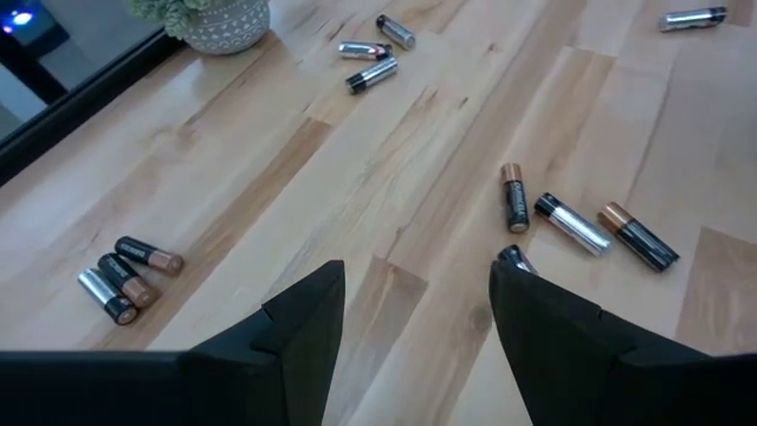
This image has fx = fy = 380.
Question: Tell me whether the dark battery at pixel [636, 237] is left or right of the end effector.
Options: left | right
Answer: right

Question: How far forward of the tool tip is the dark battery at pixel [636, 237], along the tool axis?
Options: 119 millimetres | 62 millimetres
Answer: 119 millimetres

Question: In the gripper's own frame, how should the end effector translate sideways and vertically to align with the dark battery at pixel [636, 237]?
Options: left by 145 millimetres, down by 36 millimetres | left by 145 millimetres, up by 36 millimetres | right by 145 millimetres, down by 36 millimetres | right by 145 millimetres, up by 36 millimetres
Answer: right by 145 millimetres, down by 36 millimetres

